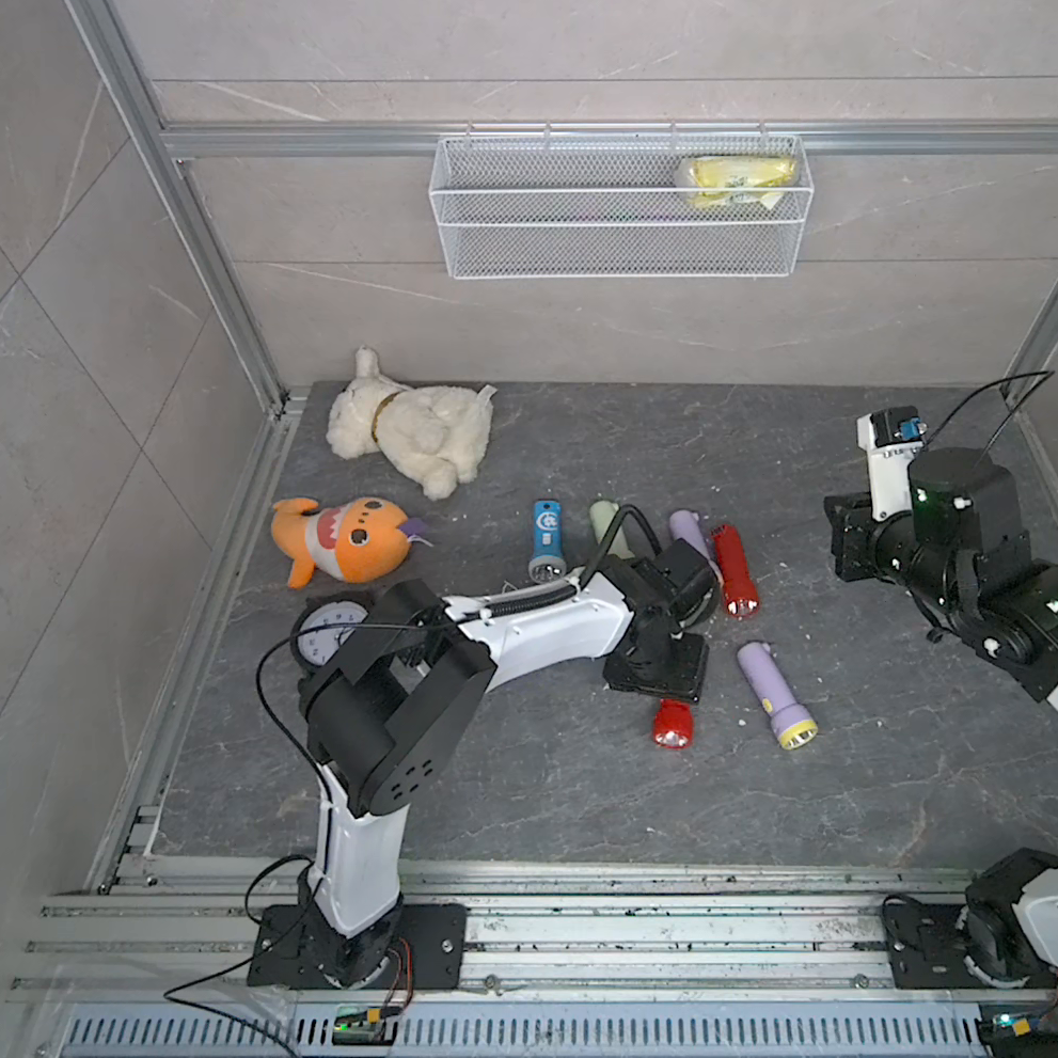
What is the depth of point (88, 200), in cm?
84.1
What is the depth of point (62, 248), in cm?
79.8
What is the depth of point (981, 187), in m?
1.003
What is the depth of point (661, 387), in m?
1.241
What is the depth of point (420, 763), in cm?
49.9
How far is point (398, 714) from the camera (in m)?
0.493
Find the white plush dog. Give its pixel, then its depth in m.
(439, 436), 1.044 m
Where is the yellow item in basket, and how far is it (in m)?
(728, 178), 0.861 m
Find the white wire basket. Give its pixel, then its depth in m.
(675, 205), 0.918 m
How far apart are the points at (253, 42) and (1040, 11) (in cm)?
86.8
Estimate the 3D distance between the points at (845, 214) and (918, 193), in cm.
9.4
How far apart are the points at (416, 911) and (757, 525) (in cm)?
61.3
